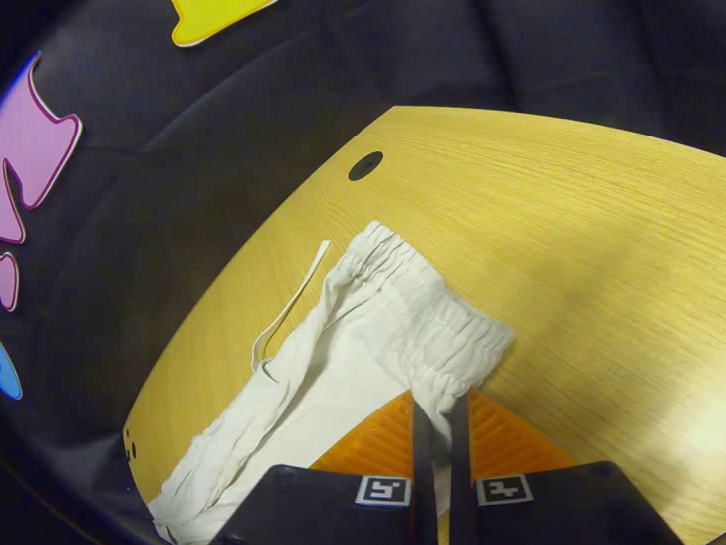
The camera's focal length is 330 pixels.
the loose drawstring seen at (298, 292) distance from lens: 30.2 cm
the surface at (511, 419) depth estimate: 9.6 cm
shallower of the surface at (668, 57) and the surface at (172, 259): the surface at (668, 57)
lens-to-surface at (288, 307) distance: 29.7 cm
